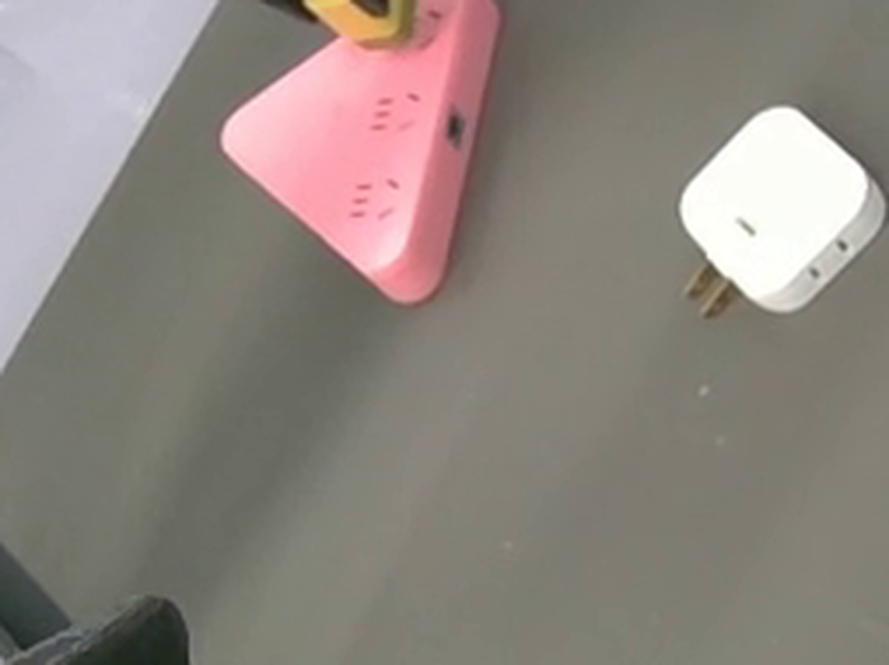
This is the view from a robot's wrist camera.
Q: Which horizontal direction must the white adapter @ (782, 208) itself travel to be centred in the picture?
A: Left.
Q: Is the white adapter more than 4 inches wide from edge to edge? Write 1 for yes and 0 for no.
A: 0
